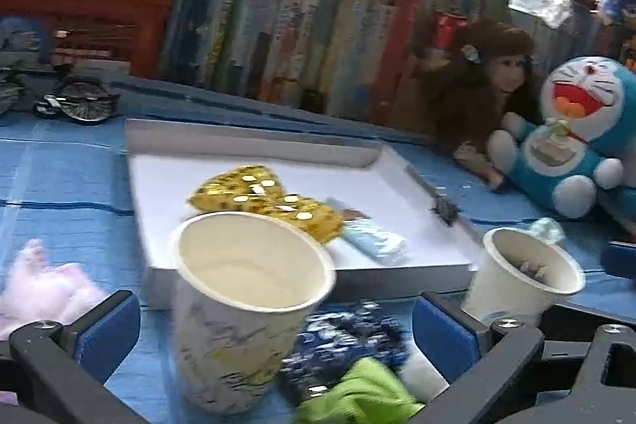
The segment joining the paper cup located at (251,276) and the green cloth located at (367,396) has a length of 9.1 cm.
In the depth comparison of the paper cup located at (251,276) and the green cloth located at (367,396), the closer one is the green cloth.
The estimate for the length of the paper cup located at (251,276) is 10.0 cm.
